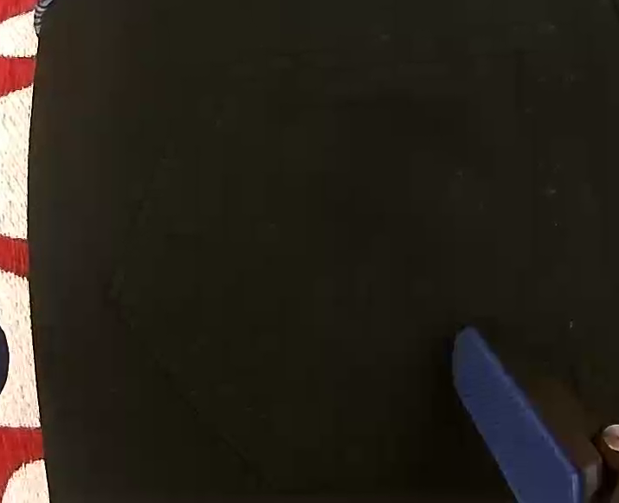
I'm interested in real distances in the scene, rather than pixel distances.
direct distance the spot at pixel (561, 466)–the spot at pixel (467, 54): 9 cm
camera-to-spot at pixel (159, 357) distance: 11 cm
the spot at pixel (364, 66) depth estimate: 11 cm
